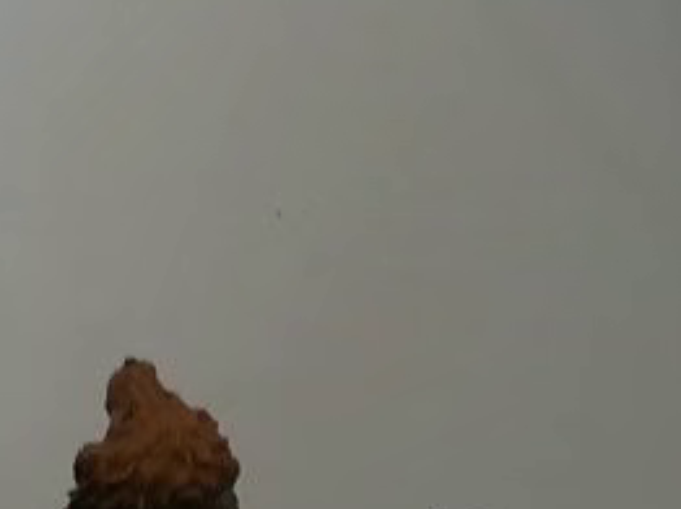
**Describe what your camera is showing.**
A lumpy orange-brown object with a narrow top pokes up at the lower left against a plain, dull grey surface that is otherwise almost empty.

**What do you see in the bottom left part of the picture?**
A lumpy, orange-brown object with a narrow top

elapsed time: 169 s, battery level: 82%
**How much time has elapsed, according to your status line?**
169 s

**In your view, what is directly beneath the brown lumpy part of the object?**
A darker, almost black part is directly beneath it, at the photo's bottom edge.

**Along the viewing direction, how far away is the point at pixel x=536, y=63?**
339 millimetres

